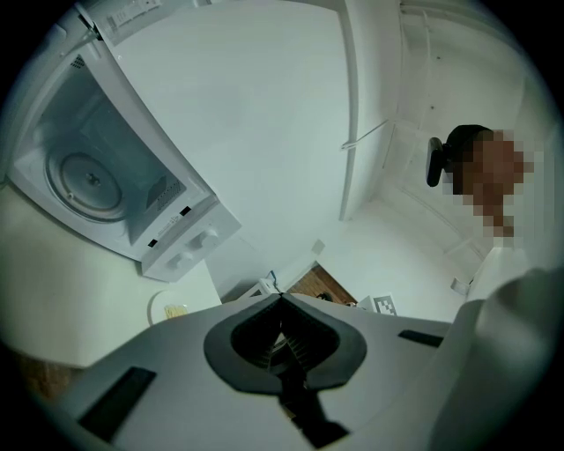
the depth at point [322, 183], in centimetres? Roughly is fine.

117

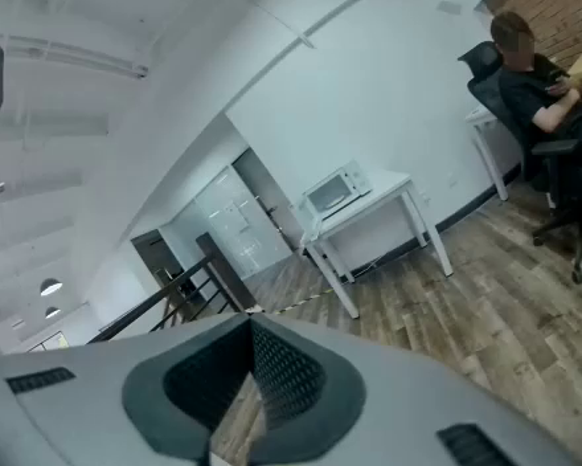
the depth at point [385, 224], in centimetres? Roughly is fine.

187

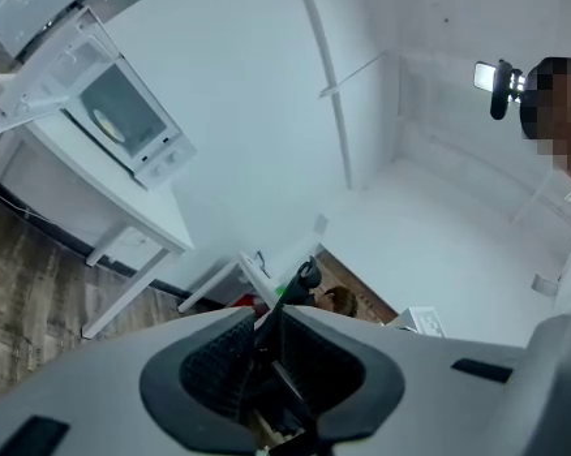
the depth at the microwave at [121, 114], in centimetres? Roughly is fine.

47

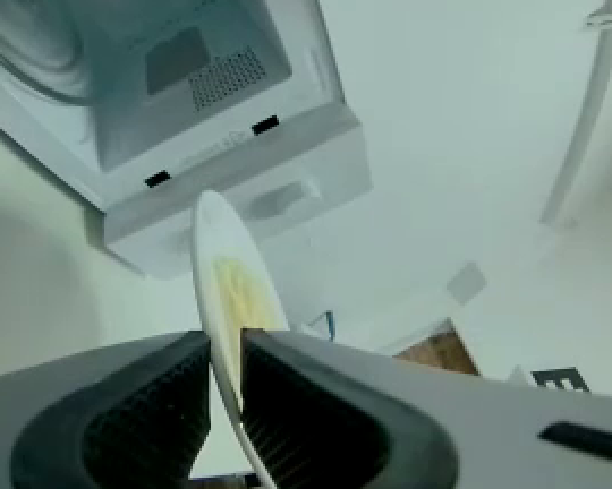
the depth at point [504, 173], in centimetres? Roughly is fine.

131

